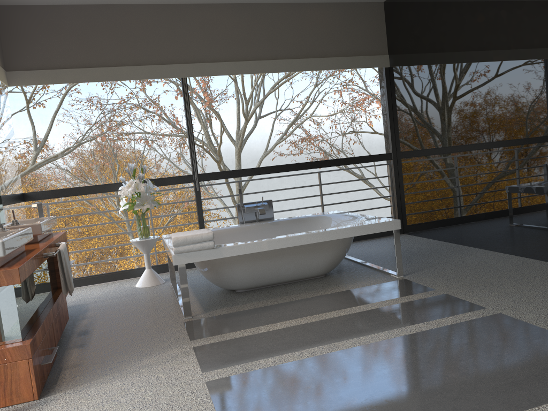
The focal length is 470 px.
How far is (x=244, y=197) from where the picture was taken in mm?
7162

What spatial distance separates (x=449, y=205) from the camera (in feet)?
17.4

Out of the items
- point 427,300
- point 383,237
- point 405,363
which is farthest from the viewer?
point 383,237

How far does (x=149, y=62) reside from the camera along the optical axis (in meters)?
5.26

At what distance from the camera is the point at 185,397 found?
2337mm

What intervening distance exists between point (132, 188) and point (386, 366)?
3194 mm

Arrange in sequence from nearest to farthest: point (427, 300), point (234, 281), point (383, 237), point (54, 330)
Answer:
point (54, 330) → point (427, 300) → point (234, 281) → point (383, 237)

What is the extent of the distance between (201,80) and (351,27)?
409 inches

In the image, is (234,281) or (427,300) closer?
(427,300)

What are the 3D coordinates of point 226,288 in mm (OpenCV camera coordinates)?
(-417, 770, 4182)

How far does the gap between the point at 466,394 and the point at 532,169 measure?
274 centimetres

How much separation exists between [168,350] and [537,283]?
8.86 feet

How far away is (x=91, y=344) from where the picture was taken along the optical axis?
129 inches

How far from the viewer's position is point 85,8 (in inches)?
199

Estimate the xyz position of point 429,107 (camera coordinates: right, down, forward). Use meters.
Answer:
(1.78, -1.07, 5.42)

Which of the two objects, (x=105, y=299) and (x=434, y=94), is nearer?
(x=105, y=299)

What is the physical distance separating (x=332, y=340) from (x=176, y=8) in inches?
163

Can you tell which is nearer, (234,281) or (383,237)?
(234,281)

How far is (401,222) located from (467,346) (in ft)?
12.4

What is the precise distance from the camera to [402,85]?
19.3ft

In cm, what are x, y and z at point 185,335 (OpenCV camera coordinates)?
(-60, 92, 324)

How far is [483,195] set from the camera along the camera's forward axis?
4.76m

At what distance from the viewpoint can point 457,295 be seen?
136 inches
